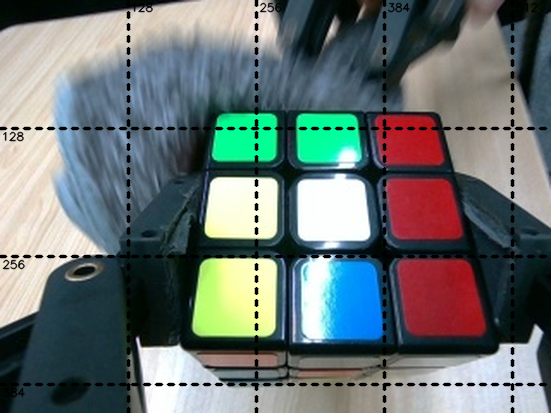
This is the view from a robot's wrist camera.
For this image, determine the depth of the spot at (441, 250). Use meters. 0.077 m.
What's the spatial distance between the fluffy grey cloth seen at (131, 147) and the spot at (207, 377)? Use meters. 0.130 m.
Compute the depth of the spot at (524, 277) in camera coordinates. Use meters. 0.069 m.
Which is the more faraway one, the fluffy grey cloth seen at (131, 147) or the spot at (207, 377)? The spot at (207, 377).
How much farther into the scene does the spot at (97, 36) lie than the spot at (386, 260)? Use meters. 0.376 m.
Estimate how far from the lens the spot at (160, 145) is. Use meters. 0.111 m.
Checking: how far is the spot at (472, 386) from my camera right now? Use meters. 0.159 m.
